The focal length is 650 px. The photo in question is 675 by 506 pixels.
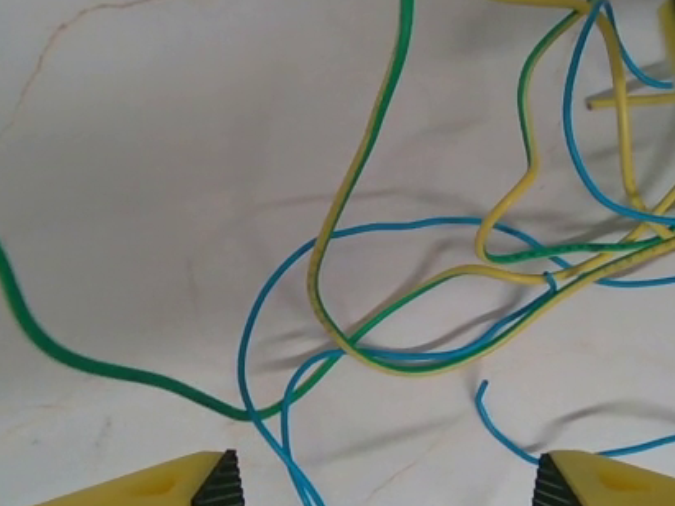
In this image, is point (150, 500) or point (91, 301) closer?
point (150, 500)

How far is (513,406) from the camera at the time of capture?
7.46 inches

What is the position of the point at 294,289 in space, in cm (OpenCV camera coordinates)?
(-1.2, 1.1, 19.1)

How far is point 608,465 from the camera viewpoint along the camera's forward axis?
0.268 feet

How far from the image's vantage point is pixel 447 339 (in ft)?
0.627

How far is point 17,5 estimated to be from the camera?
197 millimetres

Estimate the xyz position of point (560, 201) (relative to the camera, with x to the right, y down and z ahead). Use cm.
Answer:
(6.9, -1.6, 19.6)

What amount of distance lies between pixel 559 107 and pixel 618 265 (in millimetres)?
53

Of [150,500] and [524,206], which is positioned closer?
[150,500]

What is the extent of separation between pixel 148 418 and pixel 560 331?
12.3cm

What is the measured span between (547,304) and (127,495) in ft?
0.475

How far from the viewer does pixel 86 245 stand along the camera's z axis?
19.1 centimetres

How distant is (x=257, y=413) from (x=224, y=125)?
85 mm

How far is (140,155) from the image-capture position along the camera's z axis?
19.4 cm

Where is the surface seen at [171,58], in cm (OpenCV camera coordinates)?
(-5.0, -5.9, 19.7)

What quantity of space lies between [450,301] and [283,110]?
7.7cm

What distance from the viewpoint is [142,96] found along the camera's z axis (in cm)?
19.6

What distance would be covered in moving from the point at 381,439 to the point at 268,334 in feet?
0.147

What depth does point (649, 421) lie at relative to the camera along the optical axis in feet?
0.624

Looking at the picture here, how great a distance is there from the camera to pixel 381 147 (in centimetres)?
19.6
